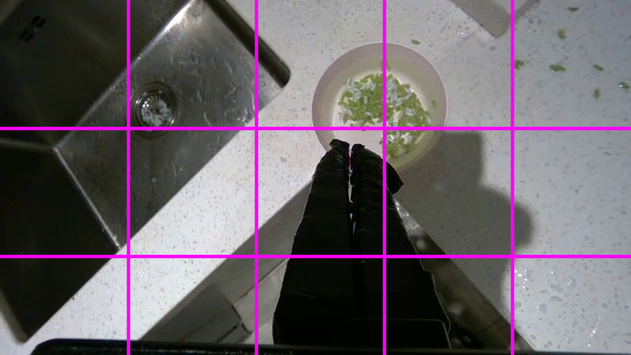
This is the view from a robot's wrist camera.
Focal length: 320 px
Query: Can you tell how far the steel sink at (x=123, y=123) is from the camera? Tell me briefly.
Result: I'd say 26.3 inches.
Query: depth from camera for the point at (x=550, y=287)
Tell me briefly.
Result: I'd estimate 11.2 inches.
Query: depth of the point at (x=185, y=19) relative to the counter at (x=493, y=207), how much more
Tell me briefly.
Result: Looks like 13.2 inches.
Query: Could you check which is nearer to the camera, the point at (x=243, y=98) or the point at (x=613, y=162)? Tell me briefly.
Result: It looks like the point at (x=613, y=162) is nearer.
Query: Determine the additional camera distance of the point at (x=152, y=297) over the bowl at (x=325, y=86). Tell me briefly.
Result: Around 3.1 inches, I think.
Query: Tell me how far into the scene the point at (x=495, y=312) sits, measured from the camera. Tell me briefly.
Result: I'd estimate 12.1 inches.
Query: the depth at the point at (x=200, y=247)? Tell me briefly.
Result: The point at (x=200, y=247) sits about 14.6 inches away.
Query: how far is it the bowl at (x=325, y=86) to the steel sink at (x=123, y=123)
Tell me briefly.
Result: Around 21.7 inches, point to point.
